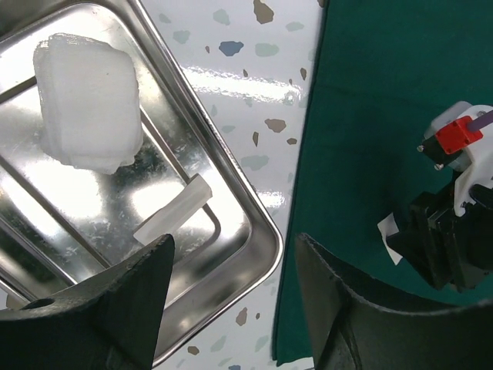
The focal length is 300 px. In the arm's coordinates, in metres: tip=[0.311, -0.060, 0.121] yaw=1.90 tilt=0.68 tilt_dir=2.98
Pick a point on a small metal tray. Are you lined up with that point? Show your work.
Small metal tray: pixel (69, 220)
Going straight down, the gripper lands at: (192, 186)
Error right in the picture ≈ -0.091 m
Error up in the picture ≈ -0.018 m
Picture right, in the arm's axes = (cos(yaw), sin(yaw)) = (cos(1.90), sin(1.90)) = (-0.323, 0.946)
Picture up, in the arm's axes = (-sin(yaw), cos(yaw)) = (-0.946, -0.323)
Move = error right × picture right + error up × picture up = -0.091 × (-0.323, 0.946) + (-0.018) × (-0.946, -0.323) = (0.046, -0.080) m
Target = tip + move = (0.311, -0.060) + (0.046, -0.080) = (0.357, -0.140) m
Length of the move = √(0.046² + (-0.080)²) = 0.092 m
Lined up (within 0.02 m)? 0.092 ≥ 0.02, so no
